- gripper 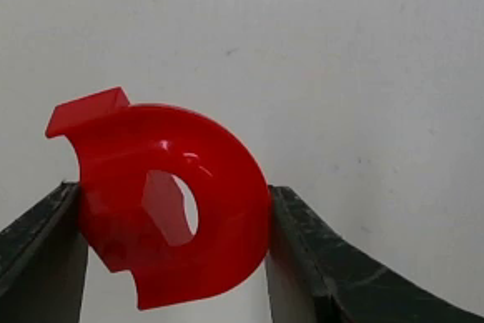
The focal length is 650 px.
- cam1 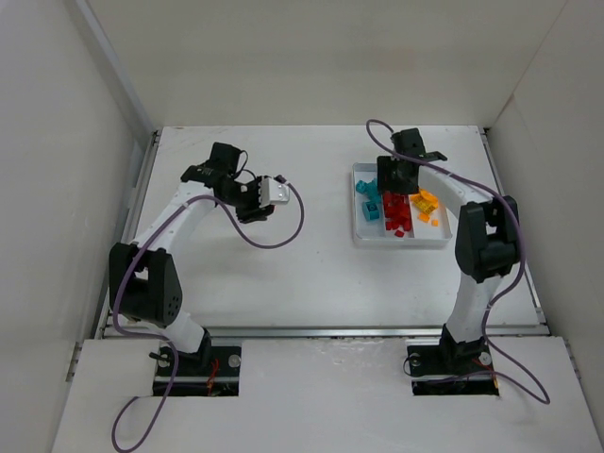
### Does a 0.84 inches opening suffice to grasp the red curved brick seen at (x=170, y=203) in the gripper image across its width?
No.

